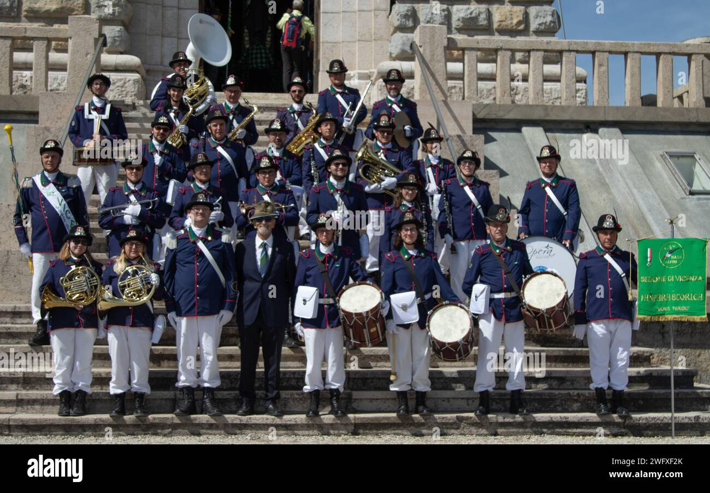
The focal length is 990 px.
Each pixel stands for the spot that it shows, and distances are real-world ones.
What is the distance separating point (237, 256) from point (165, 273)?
0.75 metres

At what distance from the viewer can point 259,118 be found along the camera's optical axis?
15125 millimetres

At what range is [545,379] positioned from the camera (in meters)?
10.5

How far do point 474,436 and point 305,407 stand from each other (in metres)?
1.70

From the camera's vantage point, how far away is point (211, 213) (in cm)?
1013

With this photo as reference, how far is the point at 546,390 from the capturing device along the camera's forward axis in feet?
33.9

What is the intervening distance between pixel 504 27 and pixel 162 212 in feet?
27.7

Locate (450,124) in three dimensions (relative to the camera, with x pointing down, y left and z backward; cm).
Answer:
(-172, -134, -1404)

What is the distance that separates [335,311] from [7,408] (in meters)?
3.36

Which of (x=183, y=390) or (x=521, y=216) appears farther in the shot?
(x=521, y=216)

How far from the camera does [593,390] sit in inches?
406

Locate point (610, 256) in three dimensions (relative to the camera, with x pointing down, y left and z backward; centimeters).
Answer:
(11, -267, -1039)

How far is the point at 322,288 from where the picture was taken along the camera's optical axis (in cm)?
986

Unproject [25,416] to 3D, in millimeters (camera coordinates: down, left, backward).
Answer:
(1618, 3129, -9461)

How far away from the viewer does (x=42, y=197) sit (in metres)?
10.9

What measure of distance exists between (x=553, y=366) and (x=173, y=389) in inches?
163

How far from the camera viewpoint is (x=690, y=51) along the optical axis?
14867mm

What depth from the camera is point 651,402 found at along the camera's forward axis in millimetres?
10375

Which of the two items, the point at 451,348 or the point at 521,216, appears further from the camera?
the point at 521,216

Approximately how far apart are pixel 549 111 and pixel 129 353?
7.73 metres
